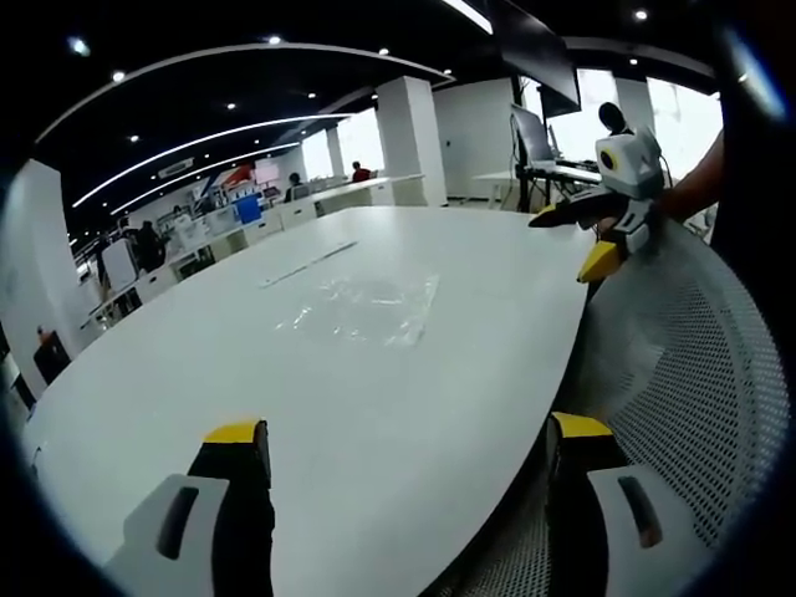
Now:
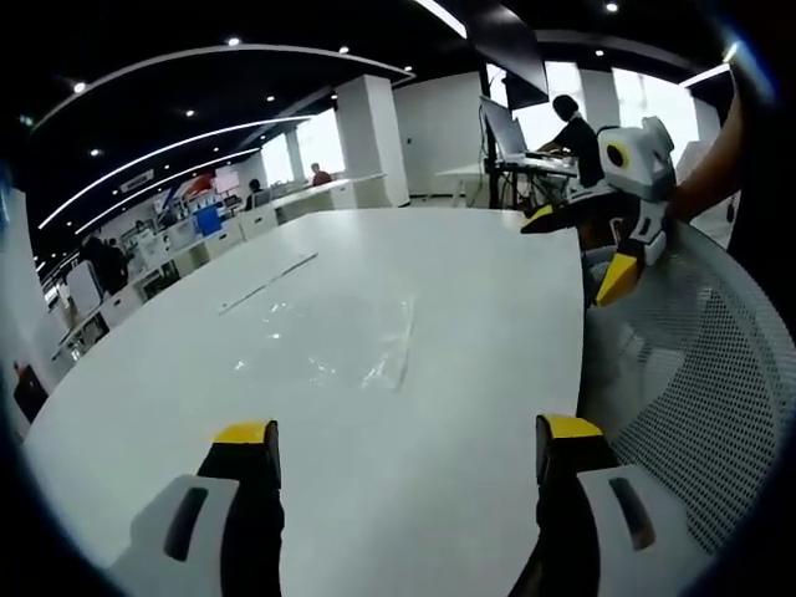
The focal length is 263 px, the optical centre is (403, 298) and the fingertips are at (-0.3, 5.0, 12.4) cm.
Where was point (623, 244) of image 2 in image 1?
[607, 234]
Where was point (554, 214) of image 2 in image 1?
[556, 211]
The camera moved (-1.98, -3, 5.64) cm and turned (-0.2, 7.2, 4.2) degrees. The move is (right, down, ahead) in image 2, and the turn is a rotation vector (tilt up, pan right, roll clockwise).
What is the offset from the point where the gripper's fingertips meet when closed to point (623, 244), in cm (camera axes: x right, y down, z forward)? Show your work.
Same point in image 1: (607, 234)
Lens distortion: too large to triangulate
Estimated depth ≈ 16.1 cm
Right of the camera ≈ 18.6 cm
Down from the camera ≈ -4.5 cm
From the fingertips = (right, down, depth) - fingertips = (18.6, -4.5, 16.1) - (-0.3, 5.0, 12.4) = (18.9, -9.5, 3.7) cm
Would the fingertips close on that exact spot? no
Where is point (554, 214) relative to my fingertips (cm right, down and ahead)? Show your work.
Same point in image 1: (556, 211)
Lens distortion: large, but it mostly cancels out here
With the camera's turn undone = (556, 211) rotated by (0.2, -7.2, -4.2) degrees = (509, 206)
Shift in x = 509 - 554 = -45 px
Pixels from centre = 509 - 403 = 106 px
Depth = (focal length * move right - pixels from centre * move ahead) / shift = (263 * (-1.98) - 106 * 5.64) / (-45) = (-520.74 - 597.84) / (-45) = -1118.58 / (-45) = 24.9 cm
Right of the camera ≈ 16.8 cm
Down from the camera ≈ -9.3 cm
From the fingertips = (right, down, depth) - fingertips = (16.8, -9.3, 24.9) - (-0.3, 5.0, 12.4) = (17.1, -14.3, 12.5) cm
Would the fingertips close on that exact spot? no
